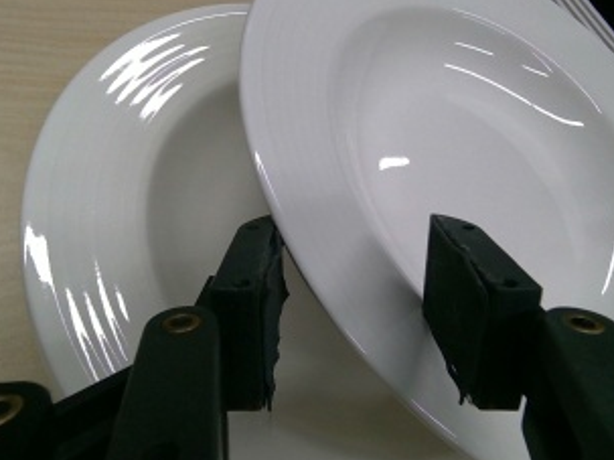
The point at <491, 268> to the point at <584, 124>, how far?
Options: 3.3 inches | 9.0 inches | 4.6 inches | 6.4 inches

6.4 inches

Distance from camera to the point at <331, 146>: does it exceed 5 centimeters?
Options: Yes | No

Yes

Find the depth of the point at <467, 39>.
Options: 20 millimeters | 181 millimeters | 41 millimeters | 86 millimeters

181 millimeters

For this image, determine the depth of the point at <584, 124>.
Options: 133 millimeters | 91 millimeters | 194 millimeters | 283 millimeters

194 millimeters

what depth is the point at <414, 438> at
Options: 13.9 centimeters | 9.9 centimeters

13.9 centimeters

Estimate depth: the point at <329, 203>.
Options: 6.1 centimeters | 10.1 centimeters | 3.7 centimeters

10.1 centimeters

